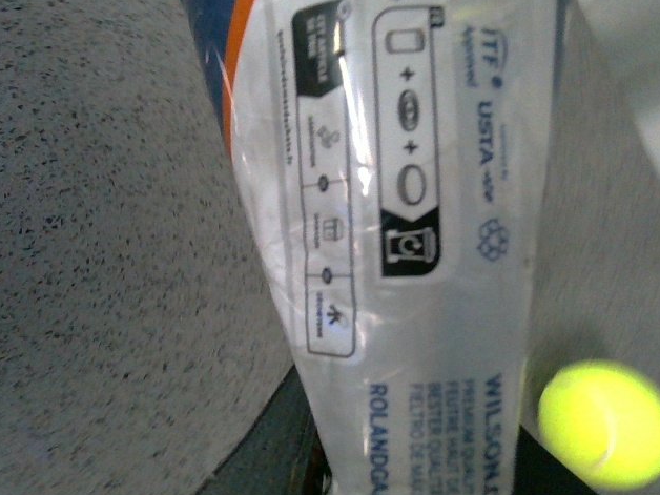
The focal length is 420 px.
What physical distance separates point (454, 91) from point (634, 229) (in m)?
0.343

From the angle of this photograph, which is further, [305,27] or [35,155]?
[35,155]

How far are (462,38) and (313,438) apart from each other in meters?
0.064

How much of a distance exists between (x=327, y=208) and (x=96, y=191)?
0.605ft

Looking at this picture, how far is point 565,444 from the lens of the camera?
23.8 centimetres

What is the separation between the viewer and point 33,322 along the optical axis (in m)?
0.188

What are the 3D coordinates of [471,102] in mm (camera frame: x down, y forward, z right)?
(-20, 56, 19)

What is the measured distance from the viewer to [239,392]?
0.688 ft

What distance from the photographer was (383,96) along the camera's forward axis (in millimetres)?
57

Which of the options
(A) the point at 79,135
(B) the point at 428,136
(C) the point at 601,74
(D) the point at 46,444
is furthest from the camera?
(C) the point at 601,74

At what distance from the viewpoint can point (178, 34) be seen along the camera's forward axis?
0.233 m

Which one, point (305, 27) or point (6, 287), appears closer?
point (305, 27)

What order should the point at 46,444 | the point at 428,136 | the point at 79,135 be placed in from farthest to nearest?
the point at 79,135, the point at 46,444, the point at 428,136

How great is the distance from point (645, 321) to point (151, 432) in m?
0.336

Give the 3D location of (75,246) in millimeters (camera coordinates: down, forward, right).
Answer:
(-1, 198, -122)

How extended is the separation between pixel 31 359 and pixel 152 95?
0.466 feet

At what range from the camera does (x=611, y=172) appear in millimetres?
324

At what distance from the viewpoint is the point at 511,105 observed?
2.28 inches

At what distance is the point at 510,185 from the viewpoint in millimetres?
59

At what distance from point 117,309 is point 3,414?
0.061 meters

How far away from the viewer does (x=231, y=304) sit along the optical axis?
0.711ft

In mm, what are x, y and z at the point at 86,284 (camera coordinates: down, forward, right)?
(17, 197, -116)
